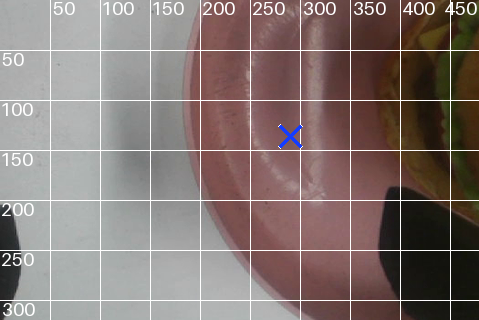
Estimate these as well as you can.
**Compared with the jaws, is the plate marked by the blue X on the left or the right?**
Right.

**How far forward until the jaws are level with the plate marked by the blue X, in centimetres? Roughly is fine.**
8 cm.

